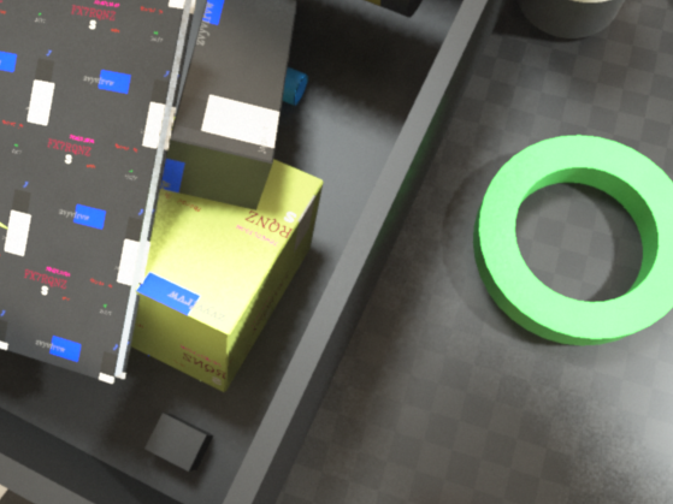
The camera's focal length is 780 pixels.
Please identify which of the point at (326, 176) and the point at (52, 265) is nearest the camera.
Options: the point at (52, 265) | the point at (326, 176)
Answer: the point at (52, 265)
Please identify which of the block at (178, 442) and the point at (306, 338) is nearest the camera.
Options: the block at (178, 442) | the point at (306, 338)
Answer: the point at (306, 338)
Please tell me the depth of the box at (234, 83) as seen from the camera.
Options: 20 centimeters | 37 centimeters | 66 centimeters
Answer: 37 centimeters
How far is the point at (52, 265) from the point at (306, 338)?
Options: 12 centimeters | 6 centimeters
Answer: 12 centimeters
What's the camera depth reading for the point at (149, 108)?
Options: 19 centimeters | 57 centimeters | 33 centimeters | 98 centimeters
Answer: 33 centimeters
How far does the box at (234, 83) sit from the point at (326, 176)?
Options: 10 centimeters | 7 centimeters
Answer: 10 centimeters
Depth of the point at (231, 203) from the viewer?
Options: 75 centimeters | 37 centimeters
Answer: 37 centimeters
